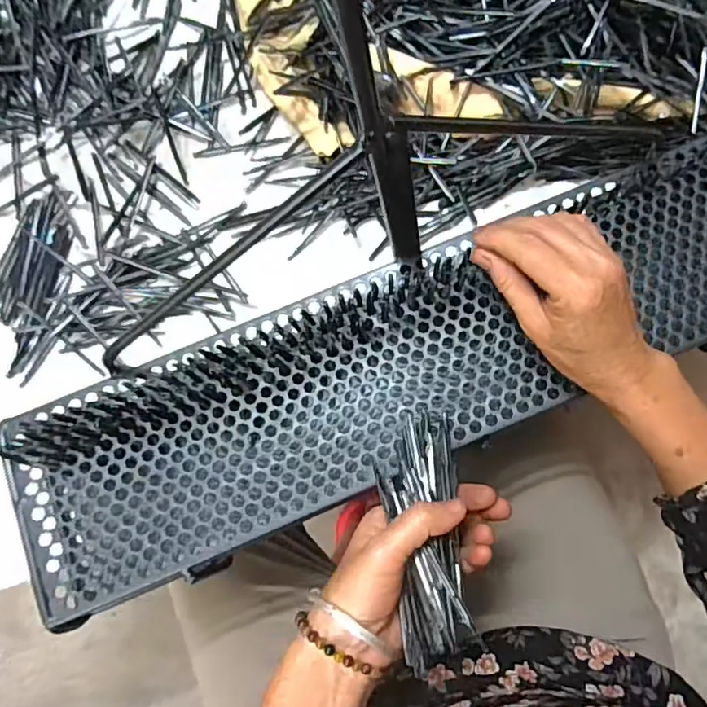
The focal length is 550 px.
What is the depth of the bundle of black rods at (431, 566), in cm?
33.9
